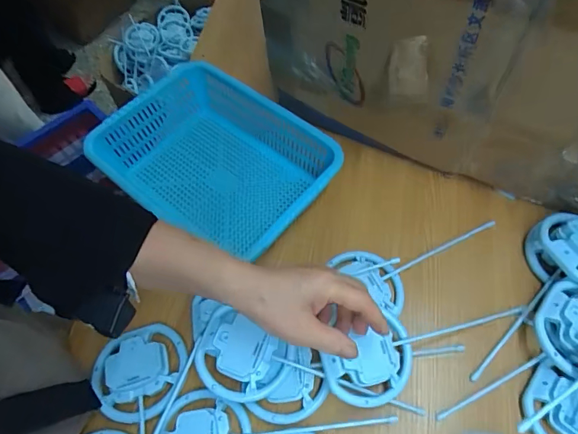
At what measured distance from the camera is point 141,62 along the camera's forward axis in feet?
4.468

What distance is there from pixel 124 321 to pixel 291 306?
0.444 feet

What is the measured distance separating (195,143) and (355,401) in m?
0.427

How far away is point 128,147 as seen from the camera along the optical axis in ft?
2.022

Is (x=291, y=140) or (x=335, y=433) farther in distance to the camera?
(x=291, y=140)

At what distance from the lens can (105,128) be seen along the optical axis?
58.9 centimetres

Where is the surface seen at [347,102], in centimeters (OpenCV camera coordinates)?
(7.8, -15.2, 55.0)

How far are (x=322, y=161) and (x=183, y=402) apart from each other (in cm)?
33.6

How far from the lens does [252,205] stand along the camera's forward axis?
1.956 ft

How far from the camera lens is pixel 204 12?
1.384 metres

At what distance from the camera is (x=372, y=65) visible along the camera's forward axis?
0.478 metres

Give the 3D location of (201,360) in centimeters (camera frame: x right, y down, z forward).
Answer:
(-9.1, 15.0, 44.5)

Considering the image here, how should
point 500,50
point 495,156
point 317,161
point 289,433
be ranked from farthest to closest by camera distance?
point 317,161 > point 495,156 > point 289,433 > point 500,50

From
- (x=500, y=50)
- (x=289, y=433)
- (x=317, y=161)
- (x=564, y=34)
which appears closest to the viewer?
(x=564, y=34)

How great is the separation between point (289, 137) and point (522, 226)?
33.9 cm

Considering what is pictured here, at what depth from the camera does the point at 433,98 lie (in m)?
0.462

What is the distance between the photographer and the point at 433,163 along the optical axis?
0.580 metres

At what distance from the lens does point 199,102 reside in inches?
25.91

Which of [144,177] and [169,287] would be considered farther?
[144,177]

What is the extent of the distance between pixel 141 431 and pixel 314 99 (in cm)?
45.7

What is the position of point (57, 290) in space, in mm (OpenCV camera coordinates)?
(-185, 58, 345)

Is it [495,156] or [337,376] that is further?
[495,156]

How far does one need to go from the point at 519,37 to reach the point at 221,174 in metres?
0.412
